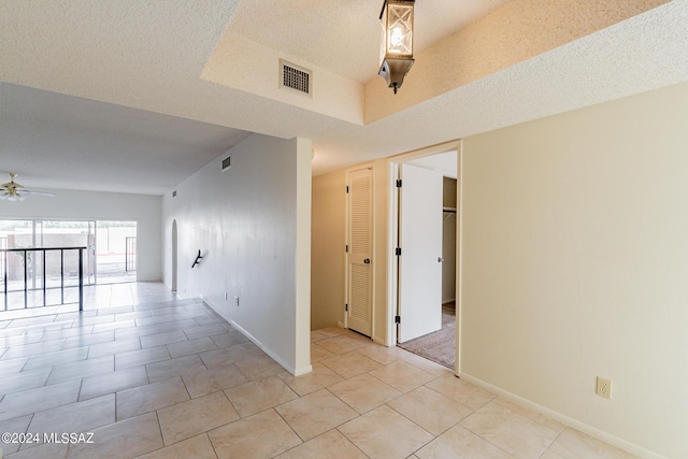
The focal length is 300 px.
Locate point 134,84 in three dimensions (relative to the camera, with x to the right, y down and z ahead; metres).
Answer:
(-1.21, -0.84, 1.74)

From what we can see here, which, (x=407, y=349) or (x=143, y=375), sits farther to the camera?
(x=407, y=349)

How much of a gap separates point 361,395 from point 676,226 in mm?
2341

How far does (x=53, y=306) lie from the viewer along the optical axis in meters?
5.11

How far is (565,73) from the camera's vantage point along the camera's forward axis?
1.57 m

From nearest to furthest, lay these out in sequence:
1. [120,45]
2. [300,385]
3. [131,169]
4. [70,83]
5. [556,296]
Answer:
[120,45] < [70,83] < [556,296] < [300,385] < [131,169]

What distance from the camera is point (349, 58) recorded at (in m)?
2.01

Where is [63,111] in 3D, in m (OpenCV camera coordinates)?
(-2.61, -1.10, 2.79)

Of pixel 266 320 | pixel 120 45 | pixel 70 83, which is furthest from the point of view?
pixel 266 320

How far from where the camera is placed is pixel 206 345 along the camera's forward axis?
3467mm

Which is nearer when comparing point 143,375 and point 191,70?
point 191,70

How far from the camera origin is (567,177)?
210 centimetres

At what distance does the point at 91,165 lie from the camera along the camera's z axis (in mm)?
4977

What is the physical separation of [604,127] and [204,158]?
4799 millimetres

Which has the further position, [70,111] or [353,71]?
[70,111]

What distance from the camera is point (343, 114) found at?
7.50 ft

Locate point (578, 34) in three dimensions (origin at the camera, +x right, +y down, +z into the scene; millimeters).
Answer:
(1011, -837, 1286)

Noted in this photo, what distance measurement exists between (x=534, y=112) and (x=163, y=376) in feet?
12.2

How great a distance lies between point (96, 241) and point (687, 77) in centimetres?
1100

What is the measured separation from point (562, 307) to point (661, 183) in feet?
3.14

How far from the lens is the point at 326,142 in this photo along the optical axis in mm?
2910

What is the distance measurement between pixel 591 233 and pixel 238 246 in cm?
368

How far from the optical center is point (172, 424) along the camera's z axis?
2.05m
